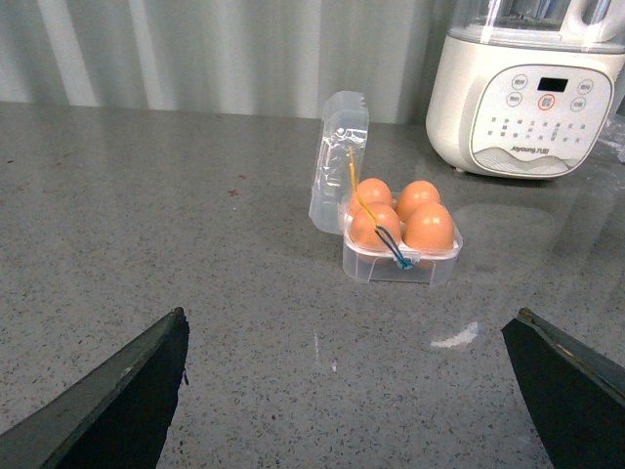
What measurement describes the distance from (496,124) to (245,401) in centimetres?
42.7

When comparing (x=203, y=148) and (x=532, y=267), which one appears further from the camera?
(x=203, y=148)

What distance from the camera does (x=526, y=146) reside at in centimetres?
47.7

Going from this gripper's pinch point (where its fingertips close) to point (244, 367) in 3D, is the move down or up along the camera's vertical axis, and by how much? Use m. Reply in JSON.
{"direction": "down", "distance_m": 0.061}

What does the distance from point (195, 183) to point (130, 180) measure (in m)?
0.083

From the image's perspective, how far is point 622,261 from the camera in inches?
15.16

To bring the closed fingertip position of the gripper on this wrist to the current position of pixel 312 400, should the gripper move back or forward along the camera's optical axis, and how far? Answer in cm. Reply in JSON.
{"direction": "forward", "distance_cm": 13.1}

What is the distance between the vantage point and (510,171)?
498mm

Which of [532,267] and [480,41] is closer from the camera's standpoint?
[532,267]

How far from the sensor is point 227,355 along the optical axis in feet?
0.850

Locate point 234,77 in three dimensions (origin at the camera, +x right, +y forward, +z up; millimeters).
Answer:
(-143, 722, 303)

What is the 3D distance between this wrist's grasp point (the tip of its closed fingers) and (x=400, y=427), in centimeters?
15.2

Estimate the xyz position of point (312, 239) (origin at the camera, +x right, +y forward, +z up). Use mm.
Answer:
(1, 387, 1)

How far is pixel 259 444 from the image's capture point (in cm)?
20.8

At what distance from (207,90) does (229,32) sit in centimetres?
11.1

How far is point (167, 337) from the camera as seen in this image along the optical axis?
3.41 inches

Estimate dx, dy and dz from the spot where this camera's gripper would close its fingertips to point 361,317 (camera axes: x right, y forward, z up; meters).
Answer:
(0.029, 0.195, -0.037)

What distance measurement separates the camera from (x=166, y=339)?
0.281 ft

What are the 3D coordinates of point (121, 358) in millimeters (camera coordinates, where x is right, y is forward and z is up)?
(-39, 78, -24)

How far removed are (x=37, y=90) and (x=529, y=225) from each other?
88.5 cm

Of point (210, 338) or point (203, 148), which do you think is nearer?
point (210, 338)

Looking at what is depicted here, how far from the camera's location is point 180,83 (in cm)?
73.1

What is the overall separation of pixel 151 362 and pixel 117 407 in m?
0.012

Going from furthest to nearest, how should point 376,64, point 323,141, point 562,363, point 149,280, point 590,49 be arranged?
point 376,64 → point 590,49 → point 149,280 → point 323,141 → point 562,363

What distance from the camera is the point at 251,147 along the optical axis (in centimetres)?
61.9

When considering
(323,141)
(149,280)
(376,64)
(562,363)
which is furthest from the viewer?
(376,64)

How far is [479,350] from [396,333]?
0.058m
